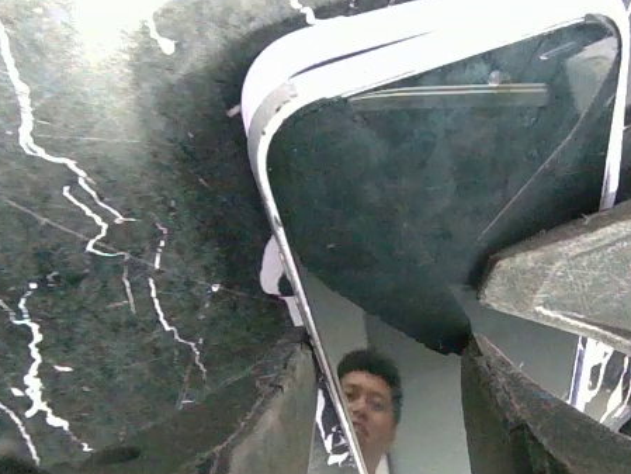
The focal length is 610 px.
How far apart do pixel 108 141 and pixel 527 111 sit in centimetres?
7.5

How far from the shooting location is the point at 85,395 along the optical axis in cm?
12.9

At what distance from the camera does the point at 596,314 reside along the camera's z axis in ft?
0.417

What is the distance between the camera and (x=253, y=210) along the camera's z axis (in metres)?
0.133

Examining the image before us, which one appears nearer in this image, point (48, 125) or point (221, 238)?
point (48, 125)

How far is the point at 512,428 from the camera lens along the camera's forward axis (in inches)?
3.22

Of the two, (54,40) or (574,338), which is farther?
(574,338)

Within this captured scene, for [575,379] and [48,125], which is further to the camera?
[575,379]

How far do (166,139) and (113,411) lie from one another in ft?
0.196

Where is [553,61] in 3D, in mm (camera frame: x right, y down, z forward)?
(43, -32, 107)

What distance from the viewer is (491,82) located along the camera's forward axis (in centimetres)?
10.7

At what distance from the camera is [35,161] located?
0.348 ft

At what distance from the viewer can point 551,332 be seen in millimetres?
146

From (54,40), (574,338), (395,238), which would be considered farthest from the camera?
(574,338)

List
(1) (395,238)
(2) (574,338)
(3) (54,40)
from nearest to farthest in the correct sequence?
(3) (54,40) < (1) (395,238) < (2) (574,338)

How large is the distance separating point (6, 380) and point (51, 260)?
0.025 metres

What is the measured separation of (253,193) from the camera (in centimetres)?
13.1

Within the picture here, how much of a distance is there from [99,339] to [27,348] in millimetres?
13

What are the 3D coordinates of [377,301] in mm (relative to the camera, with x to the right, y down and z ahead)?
(13, 14, 130)

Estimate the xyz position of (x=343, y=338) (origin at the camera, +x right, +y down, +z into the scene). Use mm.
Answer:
(6, 22, 134)

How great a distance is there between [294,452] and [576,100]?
84 mm

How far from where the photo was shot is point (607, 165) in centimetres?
12.4

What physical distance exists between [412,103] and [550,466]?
0.065m
